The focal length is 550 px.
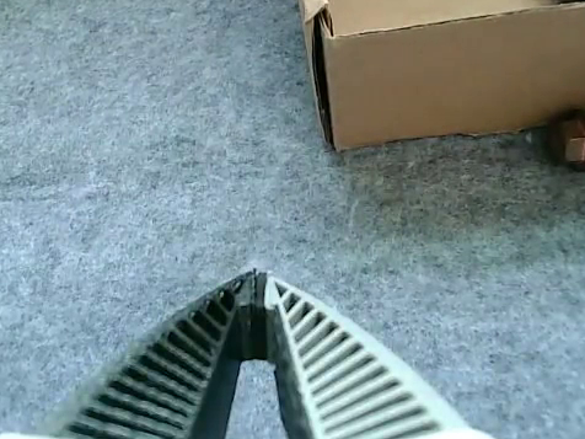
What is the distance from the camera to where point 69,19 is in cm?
24.9

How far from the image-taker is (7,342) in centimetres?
18.2

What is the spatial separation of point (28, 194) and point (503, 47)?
17.1cm

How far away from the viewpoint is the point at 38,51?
0.242 m

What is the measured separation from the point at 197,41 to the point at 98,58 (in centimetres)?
4.3

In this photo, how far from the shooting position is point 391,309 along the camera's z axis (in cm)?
17.1

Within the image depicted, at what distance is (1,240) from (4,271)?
1.3 cm

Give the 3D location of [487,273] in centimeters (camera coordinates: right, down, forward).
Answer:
(6.0, 1.7, 17.2)

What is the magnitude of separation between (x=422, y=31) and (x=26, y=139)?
0.161m

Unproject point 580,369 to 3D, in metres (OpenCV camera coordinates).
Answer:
(0.081, 0.042, 0.158)

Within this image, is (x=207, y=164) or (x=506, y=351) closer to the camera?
(x=506, y=351)

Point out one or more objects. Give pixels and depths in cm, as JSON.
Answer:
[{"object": "box", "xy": [482, 57], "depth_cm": 15.5}]

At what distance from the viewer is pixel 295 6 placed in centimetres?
23.3

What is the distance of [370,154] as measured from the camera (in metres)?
0.196

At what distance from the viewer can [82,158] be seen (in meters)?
0.212

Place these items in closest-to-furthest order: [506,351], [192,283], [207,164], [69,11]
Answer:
1. [506,351]
2. [192,283]
3. [207,164]
4. [69,11]

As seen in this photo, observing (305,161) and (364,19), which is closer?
(305,161)

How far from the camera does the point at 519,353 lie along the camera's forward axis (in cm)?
16.2
